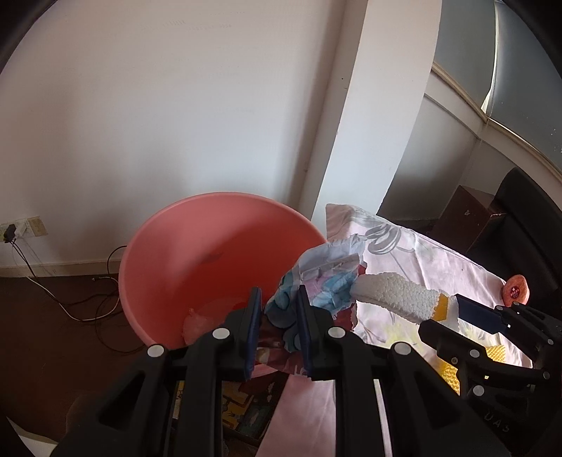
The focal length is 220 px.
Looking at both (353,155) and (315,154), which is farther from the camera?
(315,154)

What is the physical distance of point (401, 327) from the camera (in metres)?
0.212

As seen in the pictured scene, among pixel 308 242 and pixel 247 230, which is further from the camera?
pixel 247 230

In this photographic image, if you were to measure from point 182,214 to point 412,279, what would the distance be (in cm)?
33.2

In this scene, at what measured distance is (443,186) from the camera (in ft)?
3.704

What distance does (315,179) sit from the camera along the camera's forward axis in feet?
1.994

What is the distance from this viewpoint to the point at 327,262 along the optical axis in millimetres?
121

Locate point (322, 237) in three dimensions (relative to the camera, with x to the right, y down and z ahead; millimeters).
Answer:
(48, -2, 242)

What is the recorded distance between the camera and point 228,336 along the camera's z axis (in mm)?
77

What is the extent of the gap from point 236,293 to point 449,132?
131.7 cm

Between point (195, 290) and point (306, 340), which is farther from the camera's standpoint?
point (195, 290)

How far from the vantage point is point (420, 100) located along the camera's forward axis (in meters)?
0.438

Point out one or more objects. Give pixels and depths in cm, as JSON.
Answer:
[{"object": "pink basin", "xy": [218, 253], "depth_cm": 33.0}, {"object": "crumpled printed paper", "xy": [327, 278], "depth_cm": 12.2}]

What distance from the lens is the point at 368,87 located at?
0.400 m

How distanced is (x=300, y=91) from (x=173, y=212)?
1.525 feet

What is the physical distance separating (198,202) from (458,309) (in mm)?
301

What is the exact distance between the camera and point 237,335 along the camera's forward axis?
80 mm

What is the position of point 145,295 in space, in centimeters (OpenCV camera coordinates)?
(-14.6, 6.1, 19.8)
